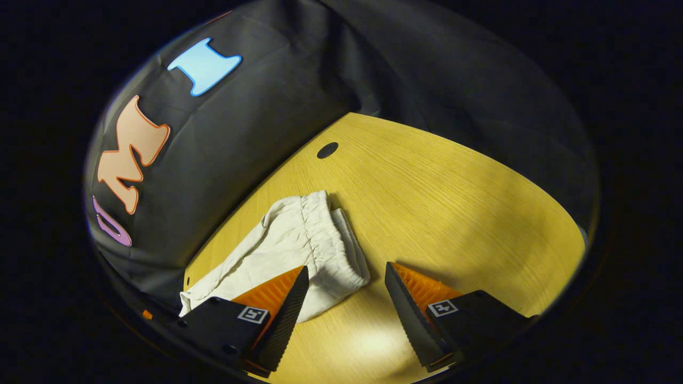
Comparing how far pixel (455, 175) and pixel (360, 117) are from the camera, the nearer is pixel (455, 175).
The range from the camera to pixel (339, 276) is 0.145 m.
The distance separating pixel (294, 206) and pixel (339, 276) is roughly 0.135 m.
